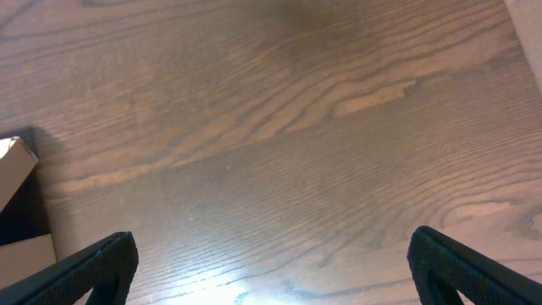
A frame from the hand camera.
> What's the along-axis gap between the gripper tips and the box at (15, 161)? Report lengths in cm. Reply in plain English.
The fingertips would come level with the box at (15, 161) after a forward move of 21.9 cm.
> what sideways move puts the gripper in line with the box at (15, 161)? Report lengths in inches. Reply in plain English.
Compared with the fingertips, the box at (15, 161) sits off to the side by 12.0 in to the left.
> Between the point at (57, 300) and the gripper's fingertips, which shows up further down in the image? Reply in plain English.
The point at (57, 300) is further down in the image.
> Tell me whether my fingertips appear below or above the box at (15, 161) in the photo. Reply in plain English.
The fingertips appear below the box at (15, 161) in the photo.
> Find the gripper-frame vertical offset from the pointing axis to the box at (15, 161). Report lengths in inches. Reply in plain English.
The up/down move of the end effector in its own frame that lines it up with the box at (15, 161) is 3.0 in down.
